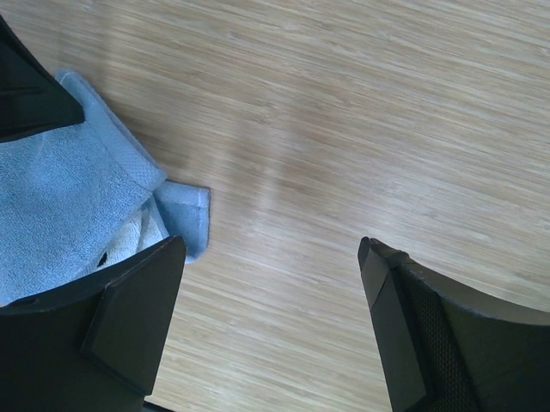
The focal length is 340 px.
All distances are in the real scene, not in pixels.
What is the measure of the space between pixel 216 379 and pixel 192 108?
9.10 inches

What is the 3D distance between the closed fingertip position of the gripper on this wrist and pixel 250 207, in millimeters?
113

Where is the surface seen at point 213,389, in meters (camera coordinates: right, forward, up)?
(-0.056, 0.298, -0.164)

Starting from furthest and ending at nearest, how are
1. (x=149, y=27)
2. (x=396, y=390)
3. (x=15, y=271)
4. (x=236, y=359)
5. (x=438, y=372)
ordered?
(x=236, y=359) → (x=149, y=27) → (x=15, y=271) → (x=396, y=390) → (x=438, y=372)

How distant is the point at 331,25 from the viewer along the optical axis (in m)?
0.228

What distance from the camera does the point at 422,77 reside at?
0.751 ft

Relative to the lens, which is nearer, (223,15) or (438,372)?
(438,372)

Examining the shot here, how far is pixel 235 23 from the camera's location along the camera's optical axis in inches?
9.22

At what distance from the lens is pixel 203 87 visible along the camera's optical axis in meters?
0.245

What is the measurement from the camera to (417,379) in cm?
9.3

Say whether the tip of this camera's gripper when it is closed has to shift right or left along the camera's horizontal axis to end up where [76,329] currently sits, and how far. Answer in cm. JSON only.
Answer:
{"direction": "left", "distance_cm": 4.0}

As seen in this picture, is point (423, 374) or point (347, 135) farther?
point (347, 135)

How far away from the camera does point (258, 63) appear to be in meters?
0.238

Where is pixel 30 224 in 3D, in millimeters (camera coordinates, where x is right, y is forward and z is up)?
(-161, 218, -12)

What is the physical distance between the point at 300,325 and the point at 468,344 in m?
0.220

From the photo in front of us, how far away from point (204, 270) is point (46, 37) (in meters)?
0.214

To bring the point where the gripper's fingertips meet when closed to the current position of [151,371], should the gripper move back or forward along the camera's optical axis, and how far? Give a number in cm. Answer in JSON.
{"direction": "back", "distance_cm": 3.5}

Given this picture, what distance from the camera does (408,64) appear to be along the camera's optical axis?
0.228m

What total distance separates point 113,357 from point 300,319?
20.5 cm

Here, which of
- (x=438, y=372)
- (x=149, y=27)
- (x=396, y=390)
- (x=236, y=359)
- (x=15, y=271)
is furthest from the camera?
(x=236, y=359)

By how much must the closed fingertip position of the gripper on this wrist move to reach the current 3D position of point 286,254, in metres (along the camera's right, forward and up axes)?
(0.011, 0.115, -0.020)

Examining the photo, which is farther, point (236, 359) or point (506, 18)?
point (236, 359)

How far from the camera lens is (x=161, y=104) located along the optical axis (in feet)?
0.823

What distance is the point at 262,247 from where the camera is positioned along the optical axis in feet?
0.872

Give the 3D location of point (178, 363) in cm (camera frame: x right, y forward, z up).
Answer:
(-8.7, 29.6, -14.0)

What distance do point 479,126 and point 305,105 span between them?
0.121 m
